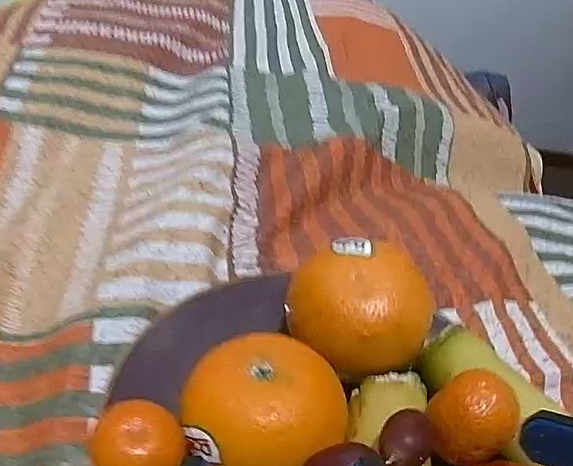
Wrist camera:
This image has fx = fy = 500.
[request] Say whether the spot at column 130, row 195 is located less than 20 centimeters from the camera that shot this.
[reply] no
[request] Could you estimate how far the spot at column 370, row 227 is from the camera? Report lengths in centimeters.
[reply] Looks like 31.7 centimeters.
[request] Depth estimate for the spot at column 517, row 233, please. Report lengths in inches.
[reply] I'd say 13.4 inches.
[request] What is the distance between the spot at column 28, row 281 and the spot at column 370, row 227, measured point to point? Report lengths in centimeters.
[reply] roughly 20.7 centimeters
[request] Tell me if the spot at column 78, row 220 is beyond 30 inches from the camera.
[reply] no
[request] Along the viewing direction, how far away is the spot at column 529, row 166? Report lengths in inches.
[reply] Roughly 20.6 inches.
